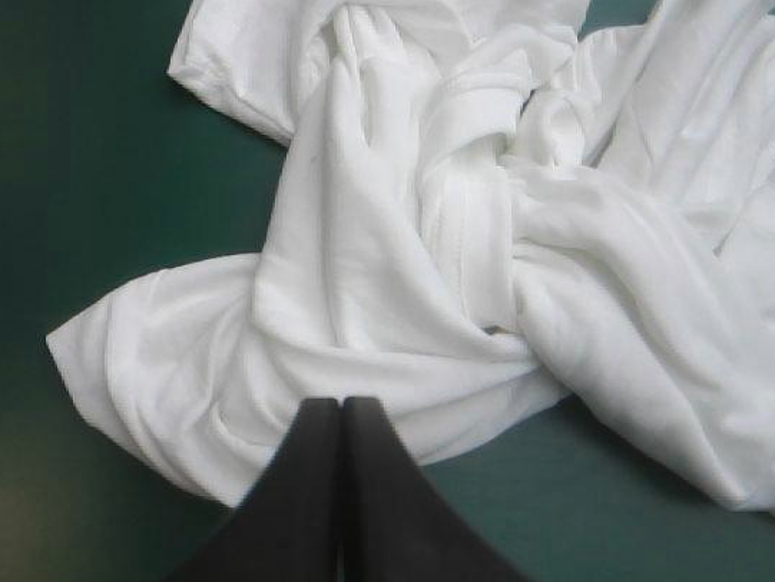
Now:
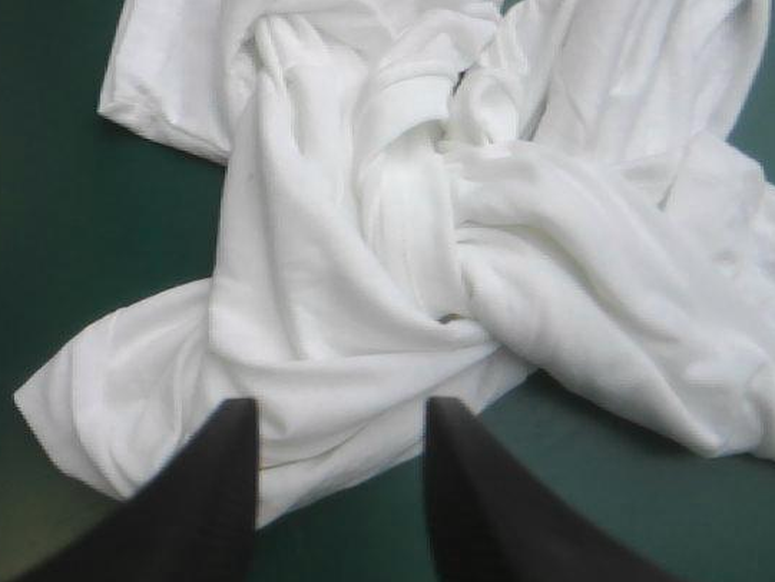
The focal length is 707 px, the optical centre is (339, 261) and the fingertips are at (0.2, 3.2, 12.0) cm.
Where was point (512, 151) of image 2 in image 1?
[577, 176]
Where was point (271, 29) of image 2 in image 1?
[351, 18]
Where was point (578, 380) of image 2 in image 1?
[612, 412]
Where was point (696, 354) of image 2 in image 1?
[735, 405]
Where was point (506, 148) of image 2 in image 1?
[571, 171]
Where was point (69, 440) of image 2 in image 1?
[97, 391]
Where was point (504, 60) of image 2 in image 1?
[578, 85]
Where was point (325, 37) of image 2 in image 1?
[403, 35]
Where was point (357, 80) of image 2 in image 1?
[429, 82]
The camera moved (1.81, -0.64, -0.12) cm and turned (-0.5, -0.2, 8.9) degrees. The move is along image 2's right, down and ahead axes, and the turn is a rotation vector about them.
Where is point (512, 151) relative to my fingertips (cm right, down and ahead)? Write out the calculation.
Same point in image 1: (577, 176)
Lens distortion: small
Without the rotation = (577, 176) rotated by (0.5, 0.2, -8.9) degrees = (564, 134)
Disparity in x = 564 - 512 = 52 px
Pixels from centre = 564 - 339 = 225 px
Depth = (focal length * move right - pixels from centre * move ahead) / disparity = (707 * 1.81 - 225 * (-0.12)) / 52 = (1279.67 - (-27)) / 52 = 1306.67 / 52 = 25.1 cm
Right of the camera = (x - centre x) * depth / focal length = (512 - 339) * 25.1 / 707 = 6.1 cm
Down from the camera = (y - centre y) * depth / focal length = (151 - 261) * 25.1 / 707 = -3.9 cm
From the fingertips = (right, down, depth) - fingertips = (6.1, -3.9, 25.1) - (0.2, 3.2, 12.0) = (5.9, -7.1, 13.1) cm
Between the fingers? no
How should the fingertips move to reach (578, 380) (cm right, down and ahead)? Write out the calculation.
Same point in image 1: (612, 412)
Lens distortion: small
Without the rotation = (612, 412) rotated by (0.5, 0.2, -8.9) degrees = (634, 362)
Disparity in x = 634 - 578 = 56 px
Pixels from centre = 634 - 339 = 295 px
Depth = (focal length * move right - pixels from centre * move ahead) / disparity = (707 * 1.81 - 295 * (-0.12)) / 56 = (1279.67 - (-35.4)) / 56 = 1315.07 / 56 = 23.5 cm
Right of the camera = (x - centre x) * depth / focal length = (578 - 339) * 23.5 / 707 = 7.9 cm
Down from the camera = (y - centre y) * depth / focal length = (380 - 261) * 23.5 / 707 = 4.0 cm
From the fingertips = (right, down, depth) - fingertips = (7.9, 4.0, 23.5) - (0.2, 3.2, 12.0) = (7.7, 0.8, 11.5) cm
Between the fingers? no
